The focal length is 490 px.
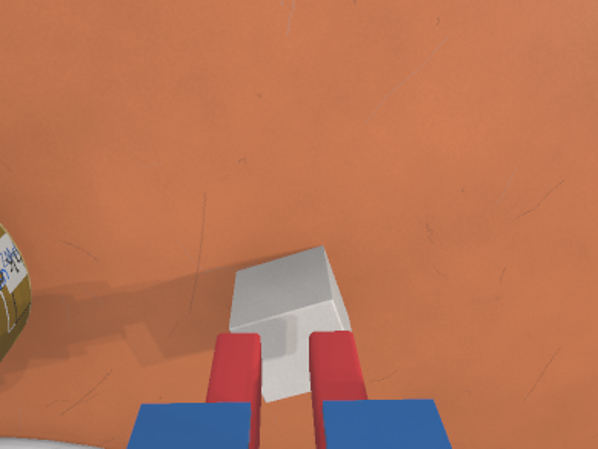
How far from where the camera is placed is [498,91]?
12.7 cm

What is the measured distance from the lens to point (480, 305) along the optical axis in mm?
159

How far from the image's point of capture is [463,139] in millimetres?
133

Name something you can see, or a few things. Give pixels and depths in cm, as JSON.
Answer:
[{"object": "block", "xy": [288, 315], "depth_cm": 12.3}]

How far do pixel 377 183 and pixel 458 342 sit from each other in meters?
0.066

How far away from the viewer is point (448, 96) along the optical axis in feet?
0.418

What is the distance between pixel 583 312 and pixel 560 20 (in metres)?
0.093

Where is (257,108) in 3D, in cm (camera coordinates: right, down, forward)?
(-1.1, -3.1, 12.6)

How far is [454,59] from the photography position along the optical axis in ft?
0.404

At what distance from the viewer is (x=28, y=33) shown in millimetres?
115

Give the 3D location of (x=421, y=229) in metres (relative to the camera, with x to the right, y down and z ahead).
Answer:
(0.036, 0.001, 0.145)

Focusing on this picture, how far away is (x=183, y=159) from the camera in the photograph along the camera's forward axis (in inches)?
5.19

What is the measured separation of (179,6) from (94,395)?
0.440 ft

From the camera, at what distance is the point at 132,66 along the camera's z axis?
0.394 feet

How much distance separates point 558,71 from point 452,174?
0.117 feet
